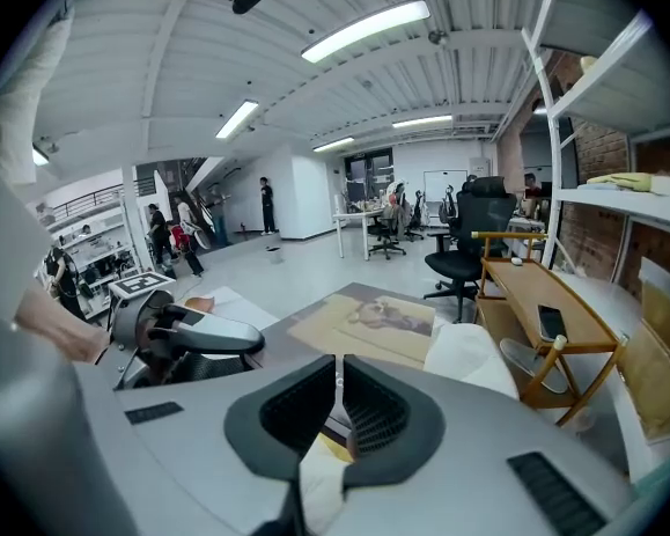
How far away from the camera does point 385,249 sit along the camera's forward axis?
2.846m

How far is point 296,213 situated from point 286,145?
6.132ft

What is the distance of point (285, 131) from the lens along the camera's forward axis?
339.1 cm

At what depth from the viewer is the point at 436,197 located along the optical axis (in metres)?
4.210

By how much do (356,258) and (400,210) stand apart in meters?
1.064

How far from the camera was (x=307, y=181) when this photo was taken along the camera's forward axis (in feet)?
15.190

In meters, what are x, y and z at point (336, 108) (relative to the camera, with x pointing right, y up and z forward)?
(-0.005, 3.117, 2.708)

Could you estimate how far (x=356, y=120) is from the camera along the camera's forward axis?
10.936 feet

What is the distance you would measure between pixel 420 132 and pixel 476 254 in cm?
428.4

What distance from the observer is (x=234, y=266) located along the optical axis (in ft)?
10.963

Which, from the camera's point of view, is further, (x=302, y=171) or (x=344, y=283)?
(x=302, y=171)

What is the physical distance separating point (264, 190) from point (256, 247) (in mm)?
1687

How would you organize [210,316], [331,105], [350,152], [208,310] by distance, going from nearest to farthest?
[210,316], [208,310], [331,105], [350,152]

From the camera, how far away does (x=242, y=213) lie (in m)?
5.950

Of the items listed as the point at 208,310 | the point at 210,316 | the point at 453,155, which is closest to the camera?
the point at 210,316

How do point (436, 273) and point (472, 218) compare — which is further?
point (436, 273)

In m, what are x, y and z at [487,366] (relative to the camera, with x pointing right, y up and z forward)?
(0.392, -0.255, 0.323)

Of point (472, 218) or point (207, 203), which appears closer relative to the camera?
point (472, 218)

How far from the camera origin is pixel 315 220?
16.844 feet

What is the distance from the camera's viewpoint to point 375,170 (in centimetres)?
493.8

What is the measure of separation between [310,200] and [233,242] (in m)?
2.507

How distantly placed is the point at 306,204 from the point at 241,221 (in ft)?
10.202

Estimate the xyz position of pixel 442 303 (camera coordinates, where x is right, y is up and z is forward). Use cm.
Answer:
(99.1, -33.2, 143.4)
